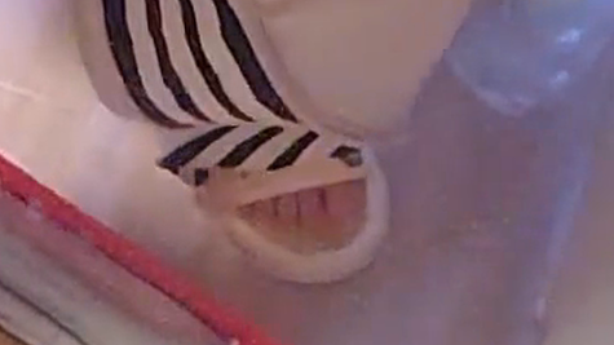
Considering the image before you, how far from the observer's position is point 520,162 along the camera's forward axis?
704 millimetres

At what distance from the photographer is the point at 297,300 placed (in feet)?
2.208

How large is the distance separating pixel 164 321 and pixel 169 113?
221mm

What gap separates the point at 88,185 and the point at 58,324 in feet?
0.577

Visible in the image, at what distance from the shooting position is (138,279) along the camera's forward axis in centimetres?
58.9

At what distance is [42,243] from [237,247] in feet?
0.490

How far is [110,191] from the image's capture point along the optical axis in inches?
27.97

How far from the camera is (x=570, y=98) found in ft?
2.263

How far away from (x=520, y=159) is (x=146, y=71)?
0.392 metres

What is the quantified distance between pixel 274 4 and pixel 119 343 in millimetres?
304

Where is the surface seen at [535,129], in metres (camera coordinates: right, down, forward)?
(0.154, -0.029, 0.700)

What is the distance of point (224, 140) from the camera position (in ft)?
1.871

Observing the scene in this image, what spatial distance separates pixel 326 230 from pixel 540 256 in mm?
147

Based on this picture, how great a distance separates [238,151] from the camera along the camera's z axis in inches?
22.30

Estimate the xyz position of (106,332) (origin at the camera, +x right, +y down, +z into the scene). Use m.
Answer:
(-0.112, 0.090, 0.557)

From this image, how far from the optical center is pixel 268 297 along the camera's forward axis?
0.675 metres

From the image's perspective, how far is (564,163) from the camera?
0.694 m

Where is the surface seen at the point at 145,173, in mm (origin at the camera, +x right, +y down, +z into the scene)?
(-115, 1, 709)
